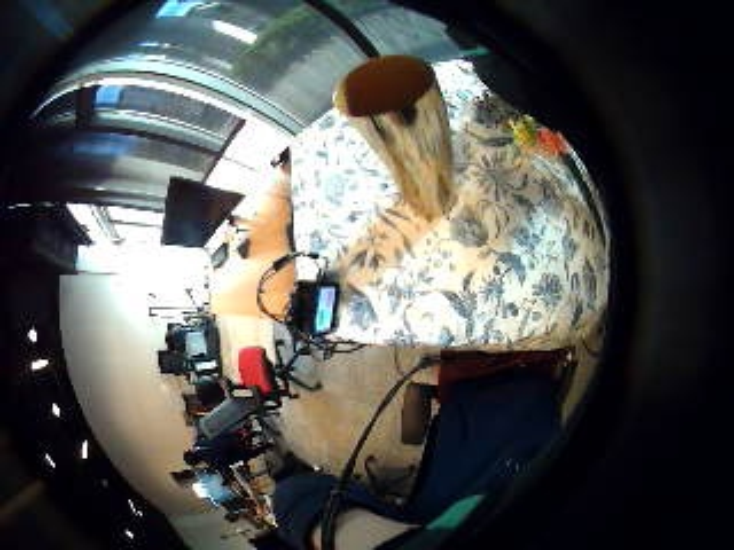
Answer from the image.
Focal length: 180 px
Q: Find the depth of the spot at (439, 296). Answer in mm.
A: around 280 millimeters
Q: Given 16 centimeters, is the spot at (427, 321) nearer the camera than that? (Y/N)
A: N
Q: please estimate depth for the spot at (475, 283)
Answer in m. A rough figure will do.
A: around 0.24 meters
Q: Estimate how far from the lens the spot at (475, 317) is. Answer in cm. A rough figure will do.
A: around 23 centimeters
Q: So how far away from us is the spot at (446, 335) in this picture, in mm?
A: around 267 millimeters
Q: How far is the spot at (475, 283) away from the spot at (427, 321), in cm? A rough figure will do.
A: around 11 centimeters
